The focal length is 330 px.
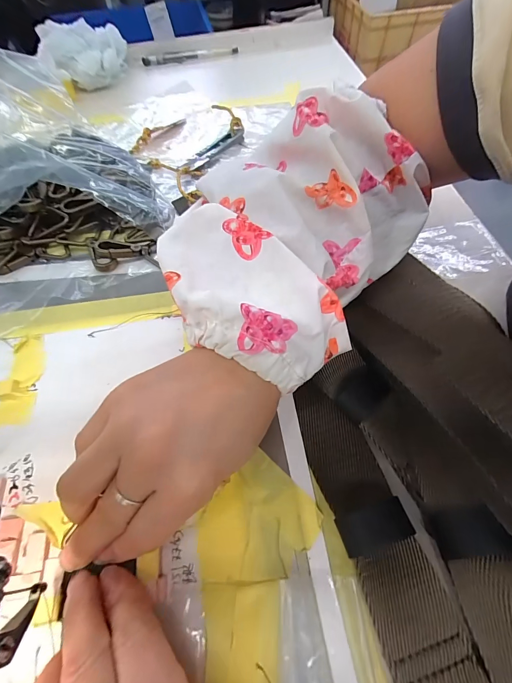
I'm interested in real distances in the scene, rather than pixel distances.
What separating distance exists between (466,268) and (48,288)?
1.099ft

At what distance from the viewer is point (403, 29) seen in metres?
1.817

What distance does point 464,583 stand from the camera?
0.147m

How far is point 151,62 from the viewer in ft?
1.656

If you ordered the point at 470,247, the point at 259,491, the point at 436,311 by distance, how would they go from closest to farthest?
the point at 259,491 < the point at 436,311 < the point at 470,247

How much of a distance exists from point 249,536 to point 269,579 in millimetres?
21

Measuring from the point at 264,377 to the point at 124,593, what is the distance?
112 millimetres

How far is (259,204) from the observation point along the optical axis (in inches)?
7.44

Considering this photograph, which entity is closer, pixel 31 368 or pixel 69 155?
pixel 31 368

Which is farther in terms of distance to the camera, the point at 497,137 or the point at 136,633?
the point at 497,137

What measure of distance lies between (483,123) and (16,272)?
1.112 feet

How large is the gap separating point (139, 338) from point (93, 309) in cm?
4.6

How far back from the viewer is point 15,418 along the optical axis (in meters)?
0.209

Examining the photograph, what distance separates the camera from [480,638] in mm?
139

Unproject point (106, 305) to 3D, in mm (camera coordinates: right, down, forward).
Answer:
(-114, -28, 251)

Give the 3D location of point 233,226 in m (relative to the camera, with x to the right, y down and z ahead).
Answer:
(-0.012, -0.064, 0.183)

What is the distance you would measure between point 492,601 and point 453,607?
0.062ft

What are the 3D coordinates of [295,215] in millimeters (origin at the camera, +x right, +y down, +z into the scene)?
(22, -69, 181)

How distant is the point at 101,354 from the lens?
0.234m

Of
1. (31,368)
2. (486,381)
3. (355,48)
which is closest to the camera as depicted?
(486,381)

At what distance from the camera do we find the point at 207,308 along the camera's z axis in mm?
156

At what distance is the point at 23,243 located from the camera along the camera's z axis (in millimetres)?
281
